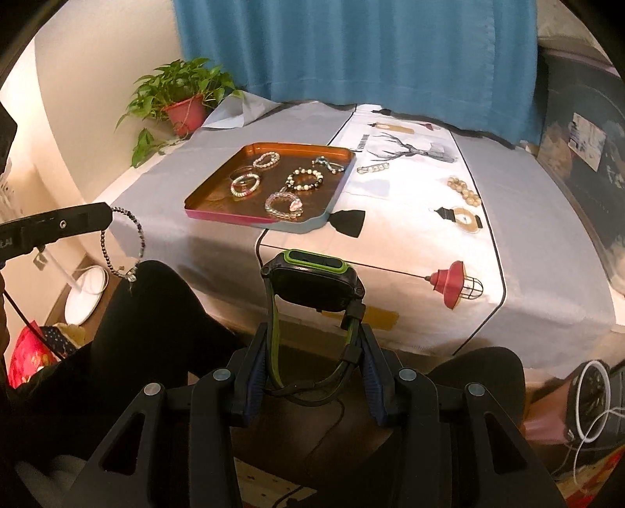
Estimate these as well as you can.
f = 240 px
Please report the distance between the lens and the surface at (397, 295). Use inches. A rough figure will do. 11 inches
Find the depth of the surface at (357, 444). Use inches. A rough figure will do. 21 inches
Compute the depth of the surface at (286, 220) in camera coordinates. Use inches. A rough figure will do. 13 inches
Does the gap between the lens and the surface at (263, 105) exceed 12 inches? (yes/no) Yes
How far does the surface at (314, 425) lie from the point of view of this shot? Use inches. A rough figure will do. 23 inches
